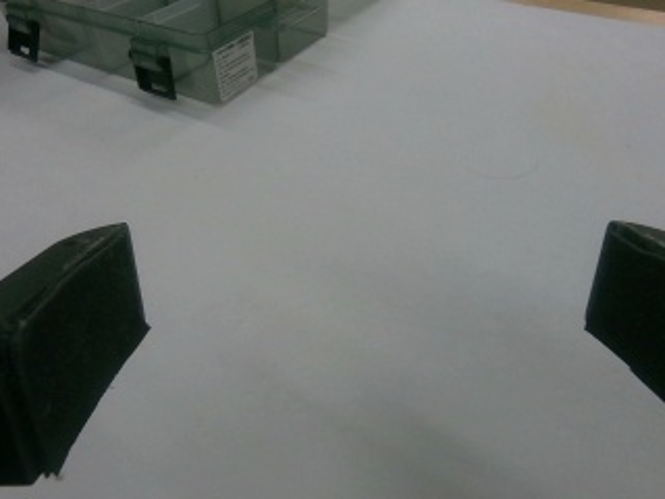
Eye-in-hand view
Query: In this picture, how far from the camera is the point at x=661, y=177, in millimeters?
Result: 212 millimeters.
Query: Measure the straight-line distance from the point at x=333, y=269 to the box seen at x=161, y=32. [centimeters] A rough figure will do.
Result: 16 centimeters.
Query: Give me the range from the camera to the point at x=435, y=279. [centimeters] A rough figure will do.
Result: 17 centimeters.
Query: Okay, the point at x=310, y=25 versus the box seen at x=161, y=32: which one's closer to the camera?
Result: The box seen at x=161, y=32.
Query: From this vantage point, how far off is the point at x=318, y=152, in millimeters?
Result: 232 millimeters.
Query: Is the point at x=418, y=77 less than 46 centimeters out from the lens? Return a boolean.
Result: True
